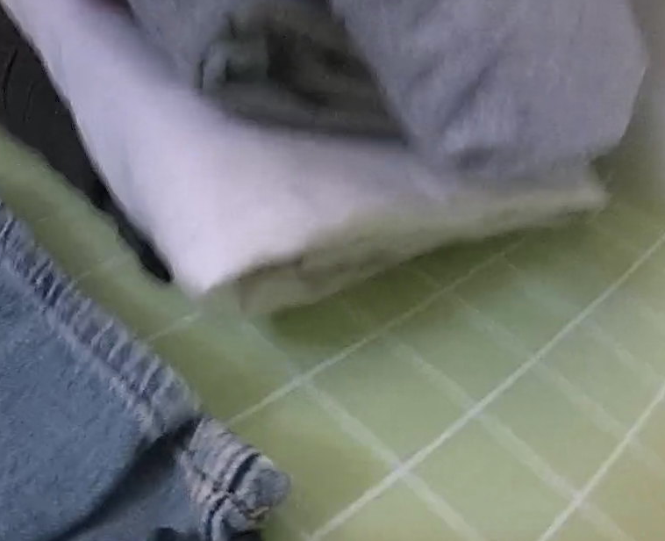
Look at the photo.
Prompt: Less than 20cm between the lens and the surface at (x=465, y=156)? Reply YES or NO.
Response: YES

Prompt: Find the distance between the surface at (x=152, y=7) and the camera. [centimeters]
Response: Roughly 17.5cm from the viewpoint.

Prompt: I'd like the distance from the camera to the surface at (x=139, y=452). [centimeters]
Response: About 15.7cm from the camera.

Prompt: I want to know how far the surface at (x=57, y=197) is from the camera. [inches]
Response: Roughly 11.2in from the viewpoint.

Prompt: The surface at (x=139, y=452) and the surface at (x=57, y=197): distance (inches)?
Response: Close to 6.7in.

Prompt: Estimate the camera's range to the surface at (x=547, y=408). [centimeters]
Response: 21.9cm or so.

